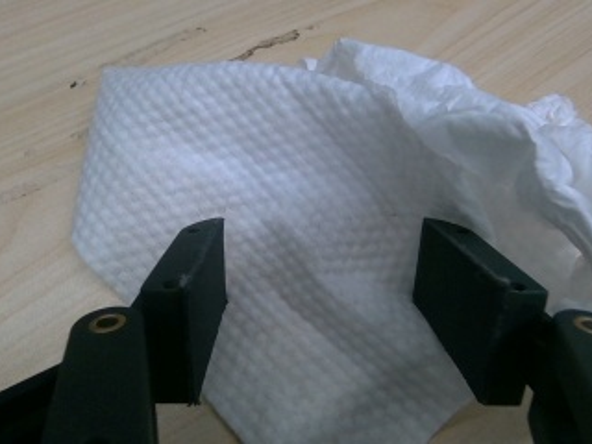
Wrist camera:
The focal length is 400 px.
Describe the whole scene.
A crumpled white tissue with a textured pattern lies on a light wooden surface. Two dark gripper fingers reach in from the left and right at the bottom of the view. The wood has a few dark marks near the top.
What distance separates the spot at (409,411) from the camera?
about 93 millimeters
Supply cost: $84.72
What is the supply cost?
The supply cost is $84.72.
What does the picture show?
A gripper is held open over a crumpled white tissue on a pale wooden surface.
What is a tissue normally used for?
It is normally used for wiping or cleaning up small messes.
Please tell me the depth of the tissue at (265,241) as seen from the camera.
about 99 millimeters
